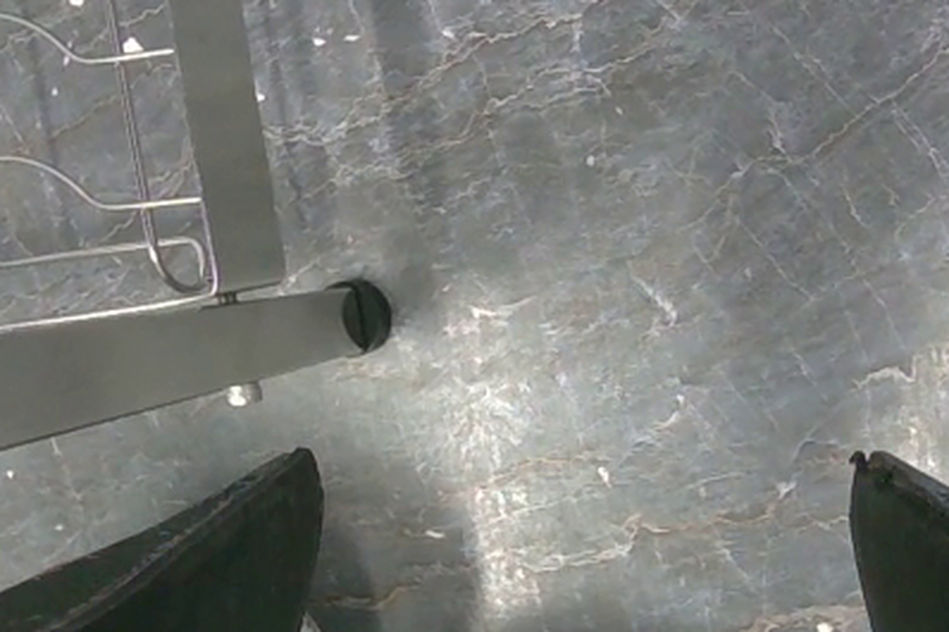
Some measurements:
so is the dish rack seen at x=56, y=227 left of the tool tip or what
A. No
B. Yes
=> B
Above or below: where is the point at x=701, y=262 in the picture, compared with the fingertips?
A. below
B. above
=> B
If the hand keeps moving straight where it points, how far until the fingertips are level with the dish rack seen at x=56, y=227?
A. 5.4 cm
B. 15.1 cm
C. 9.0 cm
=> B
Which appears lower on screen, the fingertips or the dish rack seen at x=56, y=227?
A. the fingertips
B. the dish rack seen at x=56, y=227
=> A
